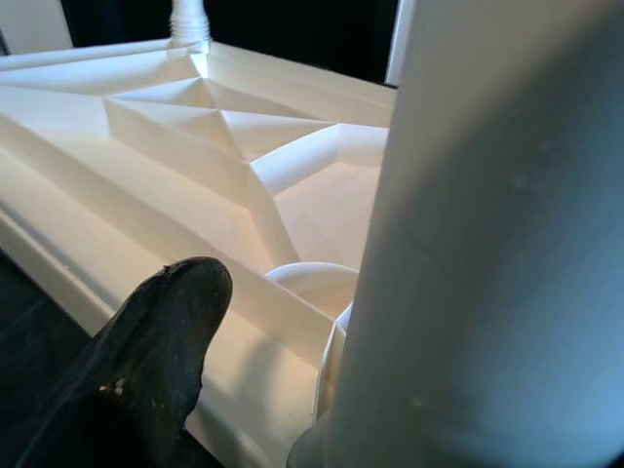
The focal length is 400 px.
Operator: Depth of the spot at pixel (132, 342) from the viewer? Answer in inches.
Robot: 2.5 in
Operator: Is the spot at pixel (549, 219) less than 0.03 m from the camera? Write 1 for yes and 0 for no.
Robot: 0
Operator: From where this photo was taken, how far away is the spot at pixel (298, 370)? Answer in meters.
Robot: 0.132 m
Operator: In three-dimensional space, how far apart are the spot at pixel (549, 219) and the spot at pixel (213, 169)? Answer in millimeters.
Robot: 203 mm
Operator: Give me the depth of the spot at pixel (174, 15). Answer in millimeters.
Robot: 421 mm
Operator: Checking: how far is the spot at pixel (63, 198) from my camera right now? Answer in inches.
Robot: 8.4 in
